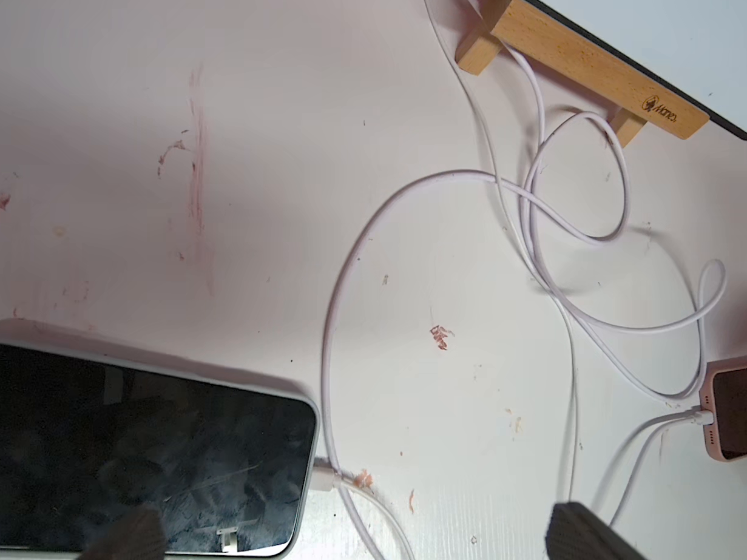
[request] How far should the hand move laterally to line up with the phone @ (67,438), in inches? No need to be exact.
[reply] 5 in left, more or less.
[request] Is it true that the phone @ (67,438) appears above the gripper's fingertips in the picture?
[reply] Yes.
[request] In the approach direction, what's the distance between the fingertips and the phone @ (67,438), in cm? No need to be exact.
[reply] 6 cm forward.
